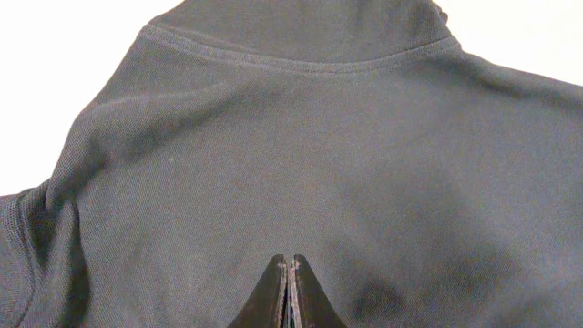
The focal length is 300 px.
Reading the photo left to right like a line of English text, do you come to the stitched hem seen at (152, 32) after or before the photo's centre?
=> Before
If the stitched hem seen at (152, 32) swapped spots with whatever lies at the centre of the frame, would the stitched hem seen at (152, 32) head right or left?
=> Right
